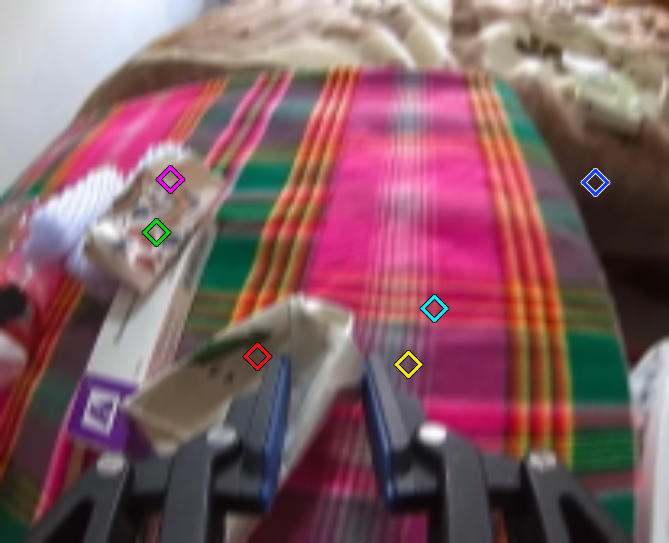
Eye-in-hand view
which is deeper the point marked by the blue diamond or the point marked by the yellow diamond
the point marked by the blue diamond
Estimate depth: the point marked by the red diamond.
approx. 4.8 in
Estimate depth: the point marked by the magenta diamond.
approx. 7.0 in
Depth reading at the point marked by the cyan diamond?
approx. 6.2 in
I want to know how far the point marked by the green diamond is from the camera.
approx. 6.3 in
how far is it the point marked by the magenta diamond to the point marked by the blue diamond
approx. 17.7 in
